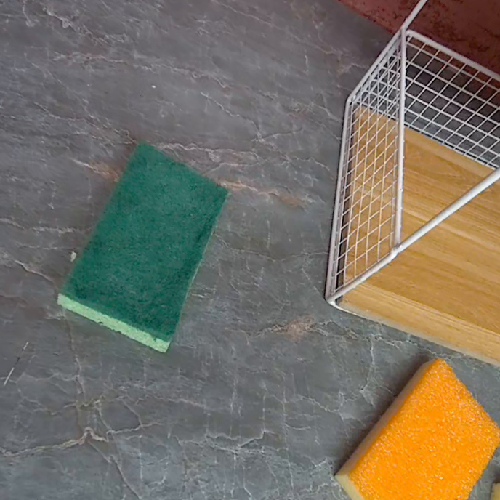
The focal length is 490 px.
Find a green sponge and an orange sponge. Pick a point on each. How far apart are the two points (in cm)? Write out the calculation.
Green sponge: pixel (130, 279), depth ≈ 29.2 cm
Orange sponge: pixel (411, 473), depth ≈ 31.1 cm
Offset in the image plane ≈ 20.8 cm
Depth offset = 31.1 - 29.2 = 1.9 cm
Straight-line distance = √(offset in the image plane² + depth offset²) = √(20.8² + 1.9²) = 20.9 cm
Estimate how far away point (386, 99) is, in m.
0.441
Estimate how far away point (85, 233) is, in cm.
31.4
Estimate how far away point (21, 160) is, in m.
0.318
